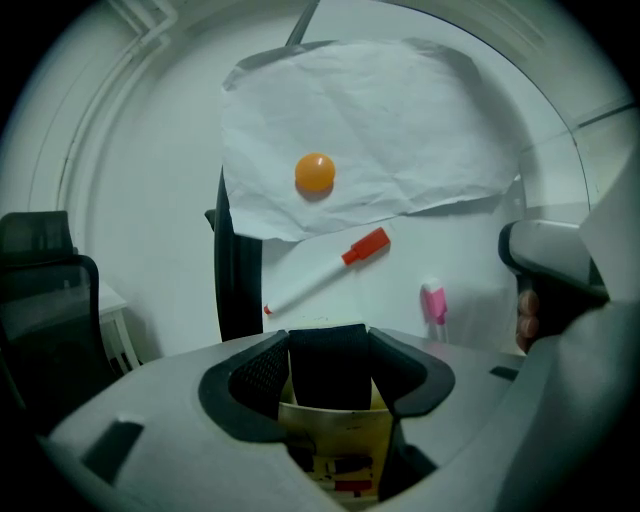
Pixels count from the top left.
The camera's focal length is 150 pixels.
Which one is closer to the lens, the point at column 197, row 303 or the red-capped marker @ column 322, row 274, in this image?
The red-capped marker @ column 322, row 274
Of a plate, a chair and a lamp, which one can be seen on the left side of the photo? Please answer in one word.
Chair
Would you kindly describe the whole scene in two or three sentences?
A wide-angle view looks past a gripper at a white surface with a wrinkled sheet of white paper and a round orange object on it. Below the paper are a white marker with a red cap and a smaller pink and white item. A dark mesh-backed chair stands to the left, and part of a person's hand shows at the right.
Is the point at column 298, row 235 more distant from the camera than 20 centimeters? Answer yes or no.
No
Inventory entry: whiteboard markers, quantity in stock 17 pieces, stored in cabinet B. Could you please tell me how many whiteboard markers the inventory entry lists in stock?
17 pieces
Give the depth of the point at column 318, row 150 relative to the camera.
10.1 centimeters
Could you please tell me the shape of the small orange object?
Round, like a disc
